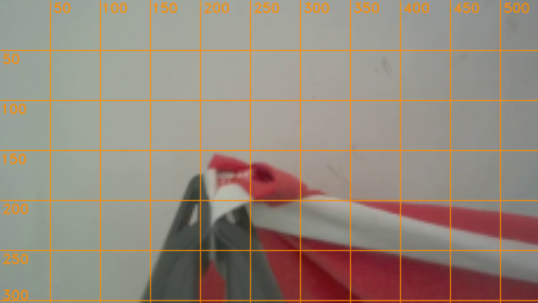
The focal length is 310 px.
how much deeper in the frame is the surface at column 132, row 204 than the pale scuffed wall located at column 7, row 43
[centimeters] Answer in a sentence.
From the viewpoint, the surface at column 132, row 204 is farther than the pale scuffed wall located at column 7, row 43 by approximately 6.8 cm.
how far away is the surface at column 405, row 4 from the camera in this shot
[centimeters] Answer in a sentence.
The surface at column 405, row 4 has a depth from the camera of 22.6 cm.
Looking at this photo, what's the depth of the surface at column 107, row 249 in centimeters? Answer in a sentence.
Measured from the camera, the surface at column 107, row 249 is 26.5 cm away.
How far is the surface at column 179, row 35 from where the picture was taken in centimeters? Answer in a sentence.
The picture puts the surface at column 179, row 35 at a depth of 20.8 cm.
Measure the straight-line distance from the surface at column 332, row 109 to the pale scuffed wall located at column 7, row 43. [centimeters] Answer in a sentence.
The vector from the surface at column 332, row 109 to the pale scuffed wall located at column 7, row 43 has a length of 23.8 cm.
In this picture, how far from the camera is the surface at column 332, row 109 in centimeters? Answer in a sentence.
The camera sees the surface at column 332, row 109 at a depth of 25.5 cm.
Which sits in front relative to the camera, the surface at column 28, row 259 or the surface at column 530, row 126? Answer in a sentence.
Of the surface at column 28, row 259 and the surface at column 530, row 126, the lower depth value goes to the surface at column 28, row 259.
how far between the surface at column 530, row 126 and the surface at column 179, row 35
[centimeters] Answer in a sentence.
The distance of the surface at column 530, row 126 from the surface at column 179, row 35 is about 30.9 cm.
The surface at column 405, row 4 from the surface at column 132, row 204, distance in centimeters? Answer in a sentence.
The actual distance between the surface at column 405, row 4 and the surface at column 132, row 204 is close to 25.5 cm.
